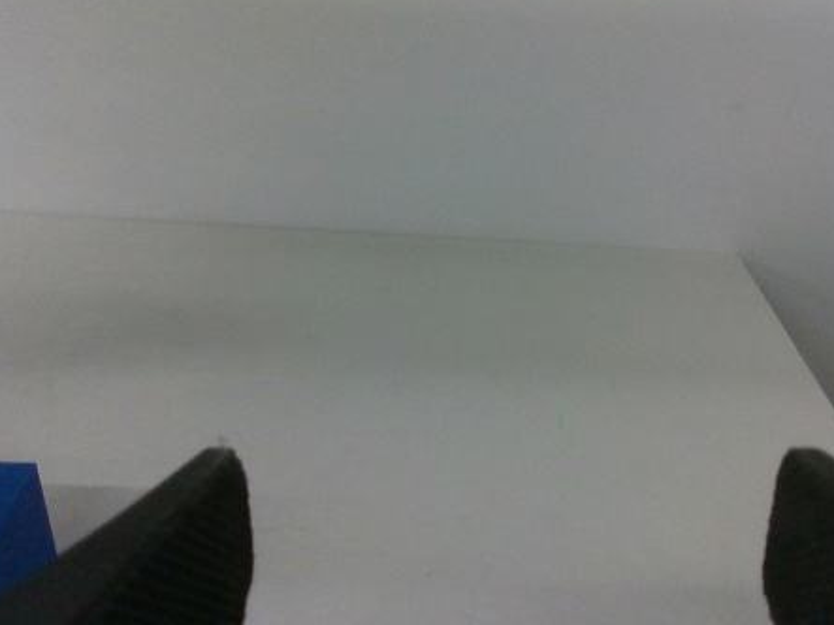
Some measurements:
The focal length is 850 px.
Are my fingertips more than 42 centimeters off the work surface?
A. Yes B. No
B. No
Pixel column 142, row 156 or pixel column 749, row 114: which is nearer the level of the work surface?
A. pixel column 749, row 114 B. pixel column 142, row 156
B. pixel column 142, row 156
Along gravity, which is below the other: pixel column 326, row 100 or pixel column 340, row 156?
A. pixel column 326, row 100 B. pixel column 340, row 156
B. pixel column 340, row 156
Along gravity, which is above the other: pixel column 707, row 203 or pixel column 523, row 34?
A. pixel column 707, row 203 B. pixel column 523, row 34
B. pixel column 523, row 34
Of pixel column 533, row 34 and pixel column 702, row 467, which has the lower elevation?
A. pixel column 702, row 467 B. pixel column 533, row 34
A. pixel column 702, row 467
